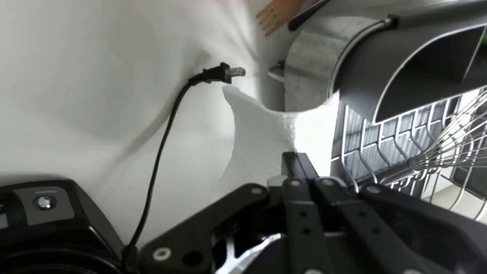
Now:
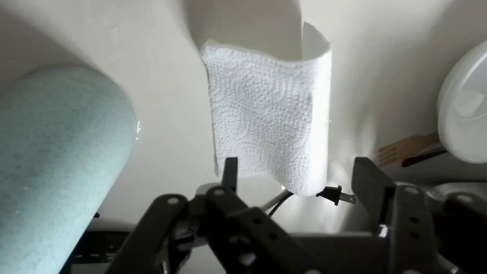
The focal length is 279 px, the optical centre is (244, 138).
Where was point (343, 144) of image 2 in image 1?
[214, 15]
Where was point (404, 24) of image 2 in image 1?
out of view
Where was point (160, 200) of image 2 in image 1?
on the gripper
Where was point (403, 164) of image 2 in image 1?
[290, 27]
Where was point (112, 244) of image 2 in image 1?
out of view
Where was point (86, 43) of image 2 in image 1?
out of view
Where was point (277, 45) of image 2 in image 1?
out of view
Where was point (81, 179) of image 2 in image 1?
out of view
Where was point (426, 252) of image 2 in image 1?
on the gripper
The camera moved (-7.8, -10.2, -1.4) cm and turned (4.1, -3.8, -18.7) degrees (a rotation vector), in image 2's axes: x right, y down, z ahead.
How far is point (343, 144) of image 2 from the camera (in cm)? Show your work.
In image 1: (214, 15)
Lens distortion: small
Corrected for the turn = (214, 15) rotated by (-4.1, 3.8, 18.7) degrees = (269, 38)
Disparity in y = 38 - 144 = -106 px
Pixels from centre = 38 - 138 = -100 px
Depth = (focal length * move down - pixels from centre * move ahead) / disparity = (279 * (-10.2) - (-100) * (-1.4)) / (-106) = (-2845.8 - 140) / (-106) = -2985.8 / (-106) = 28.2 cm
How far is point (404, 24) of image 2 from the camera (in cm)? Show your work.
In image 1: out of view, so can't triangulate
Depth ~ 23.6 cm
